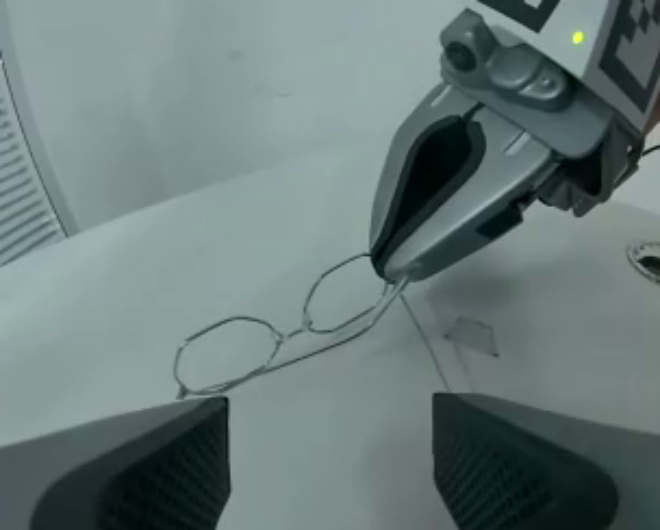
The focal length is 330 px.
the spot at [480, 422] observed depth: 2.8 inches
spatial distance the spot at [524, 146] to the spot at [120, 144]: 32.1 inches
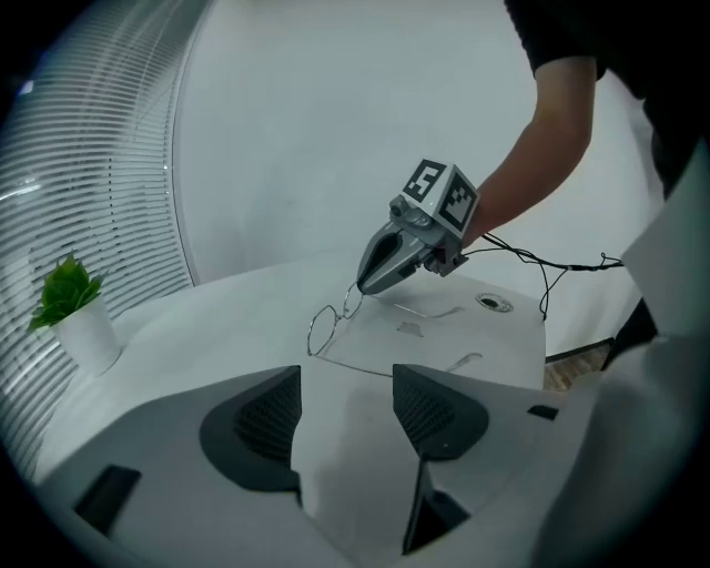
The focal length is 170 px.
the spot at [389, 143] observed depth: 19.5 inches
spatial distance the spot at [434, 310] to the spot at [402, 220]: 5.8 inches
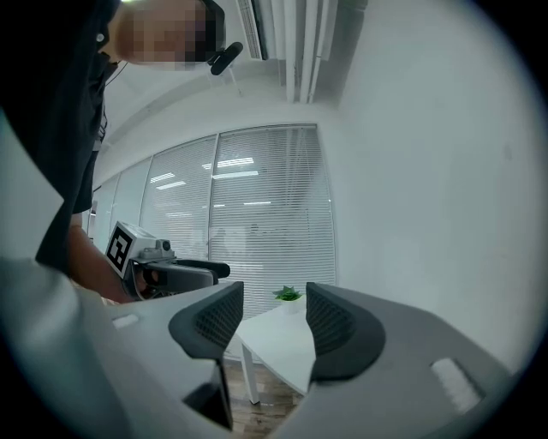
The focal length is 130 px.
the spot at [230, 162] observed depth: 47.1 inches
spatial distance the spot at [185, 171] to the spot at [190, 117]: 35.9 inches
